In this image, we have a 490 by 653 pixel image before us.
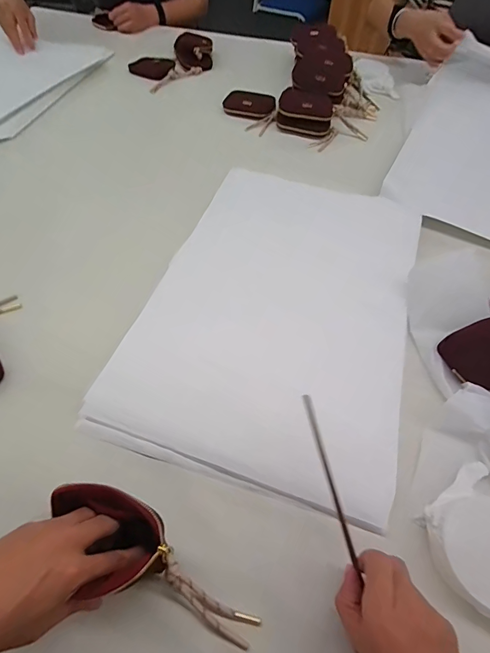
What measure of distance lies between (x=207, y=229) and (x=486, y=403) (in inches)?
18.76

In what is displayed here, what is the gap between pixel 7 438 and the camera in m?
1.29

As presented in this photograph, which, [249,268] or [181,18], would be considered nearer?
[249,268]

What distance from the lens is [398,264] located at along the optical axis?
0.65 meters

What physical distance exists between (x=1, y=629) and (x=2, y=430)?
4.102 ft

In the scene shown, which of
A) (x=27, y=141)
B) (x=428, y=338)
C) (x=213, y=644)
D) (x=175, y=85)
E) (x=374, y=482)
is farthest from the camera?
(x=175, y=85)

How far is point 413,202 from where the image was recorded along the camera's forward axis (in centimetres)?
64.9

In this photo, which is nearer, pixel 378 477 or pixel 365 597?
pixel 365 597

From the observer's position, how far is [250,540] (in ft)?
1.26

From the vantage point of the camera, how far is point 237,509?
1.302 feet

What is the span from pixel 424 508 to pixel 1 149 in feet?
3.26

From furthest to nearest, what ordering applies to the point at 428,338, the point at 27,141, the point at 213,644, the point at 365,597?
the point at 27,141
the point at 428,338
the point at 213,644
the point at 365,597

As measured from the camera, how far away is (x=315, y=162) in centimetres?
75.3

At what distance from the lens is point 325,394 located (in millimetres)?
491

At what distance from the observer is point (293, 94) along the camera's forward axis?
0.78 meters

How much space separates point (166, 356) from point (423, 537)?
0.36 m

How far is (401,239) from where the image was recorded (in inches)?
25.68

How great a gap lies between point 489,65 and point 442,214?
1.967 ft

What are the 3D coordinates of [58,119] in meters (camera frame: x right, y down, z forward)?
(-0.423, -0.471, 0.819)

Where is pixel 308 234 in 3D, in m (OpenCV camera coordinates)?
(0.123, -0.178, 0.699)

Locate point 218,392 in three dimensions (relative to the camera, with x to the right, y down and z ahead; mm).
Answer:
(-38, 94, 515)

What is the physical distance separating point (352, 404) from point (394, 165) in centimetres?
48.6

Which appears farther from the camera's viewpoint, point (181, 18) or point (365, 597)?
point (181, 18)
